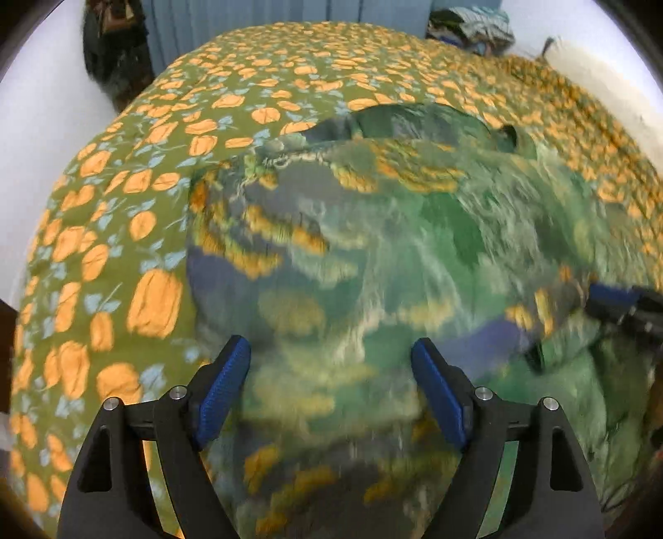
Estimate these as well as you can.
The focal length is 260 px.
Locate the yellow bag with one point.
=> No yellow bag in view, so I can't say.
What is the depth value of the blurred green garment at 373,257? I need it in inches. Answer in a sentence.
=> The blurred green garment at 373,257 lies at roughly 5.4 inches from the camera.
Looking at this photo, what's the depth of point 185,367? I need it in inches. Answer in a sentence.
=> Point 185,367 is at a depth of 4.9 inches.
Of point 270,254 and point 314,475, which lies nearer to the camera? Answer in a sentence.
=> Between point 314,475 and point 270,254, the nearer to the camera turns out to be point 314,475.
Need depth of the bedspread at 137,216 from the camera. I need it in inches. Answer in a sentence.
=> From where the picture was taken, the bedspread at 137,216 is about 7.0 inches away.
